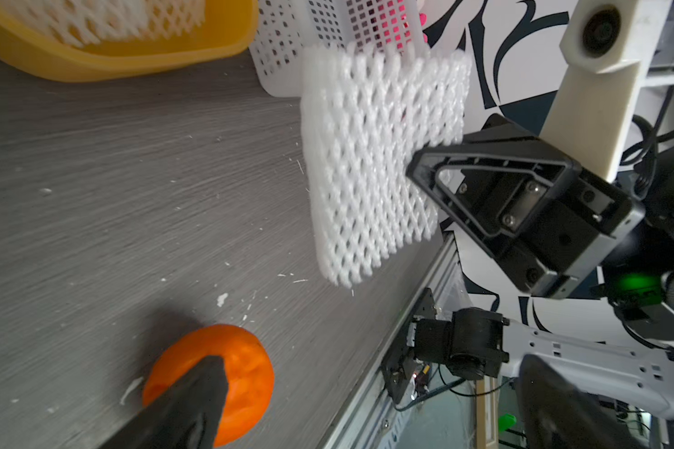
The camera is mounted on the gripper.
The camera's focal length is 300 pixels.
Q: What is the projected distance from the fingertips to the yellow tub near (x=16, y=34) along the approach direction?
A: 0.080 m.
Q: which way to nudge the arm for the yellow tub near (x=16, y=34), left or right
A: Left.
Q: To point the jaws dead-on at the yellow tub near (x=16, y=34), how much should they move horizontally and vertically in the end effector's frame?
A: 0.145 m left and 0.089 m up.
